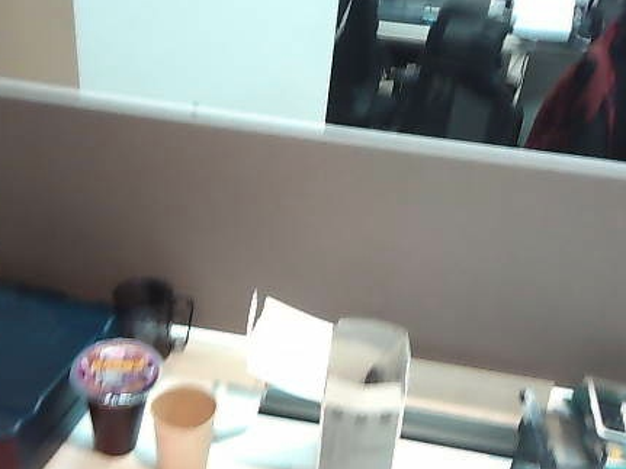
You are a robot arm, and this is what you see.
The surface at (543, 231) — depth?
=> Maybe 30.9 inches.
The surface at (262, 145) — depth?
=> Maybe 30.7 inches.
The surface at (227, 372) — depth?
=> Maybe 34.9 inches.
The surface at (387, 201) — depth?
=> Maybe 31.2 inches.
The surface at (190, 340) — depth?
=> Maybe 37.1 inches.
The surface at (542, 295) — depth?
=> Maybe 32.4 inches.
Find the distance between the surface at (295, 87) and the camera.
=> 73.6 inches, roughly.
